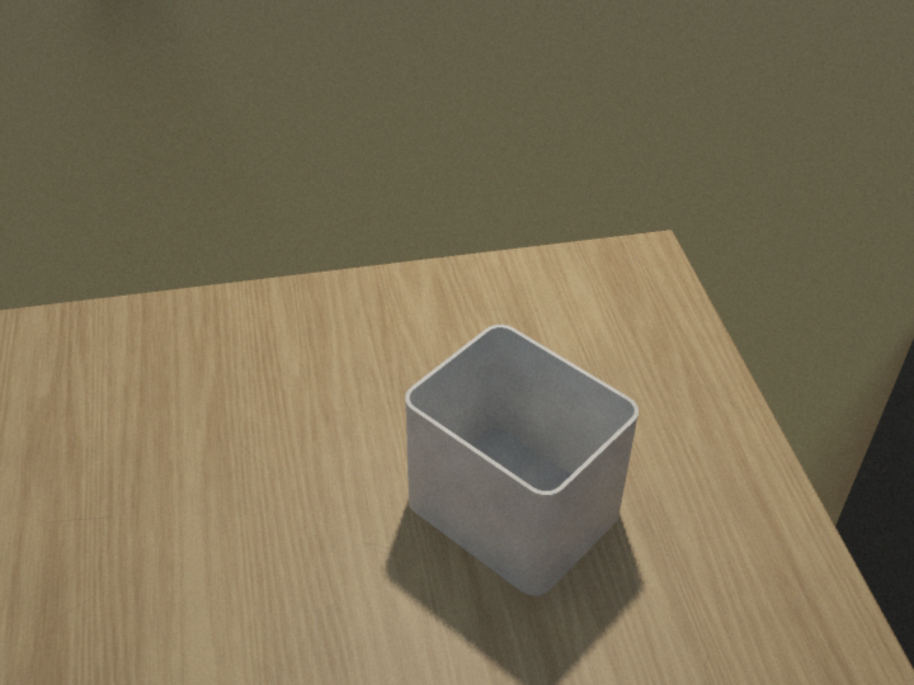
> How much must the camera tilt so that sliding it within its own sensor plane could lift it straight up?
~44 deg
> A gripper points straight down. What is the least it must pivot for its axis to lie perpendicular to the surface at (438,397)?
~90 deg
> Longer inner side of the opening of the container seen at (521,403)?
~0.114 m
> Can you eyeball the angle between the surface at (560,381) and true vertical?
~0 deg
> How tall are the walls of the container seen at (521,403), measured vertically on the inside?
~0.100 m
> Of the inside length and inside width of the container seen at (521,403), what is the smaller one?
~0.092 m
